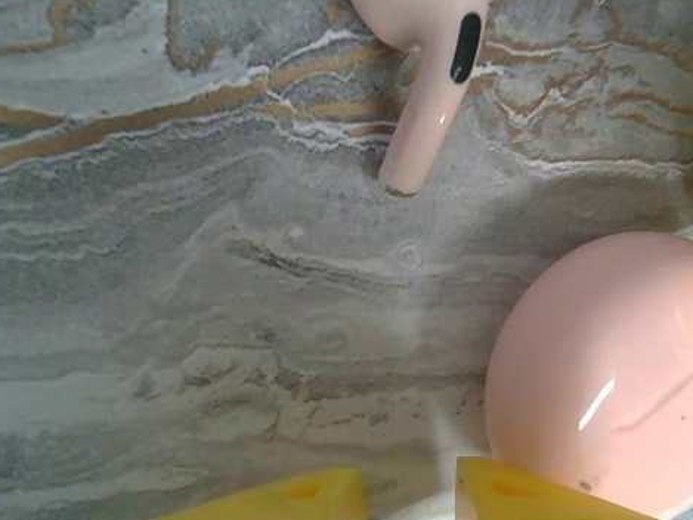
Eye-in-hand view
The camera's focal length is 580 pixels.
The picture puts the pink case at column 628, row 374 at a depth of 78mm.
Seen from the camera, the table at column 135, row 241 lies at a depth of 73mm.
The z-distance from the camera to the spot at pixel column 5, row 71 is 66mm.
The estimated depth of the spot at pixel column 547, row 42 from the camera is 84mm.
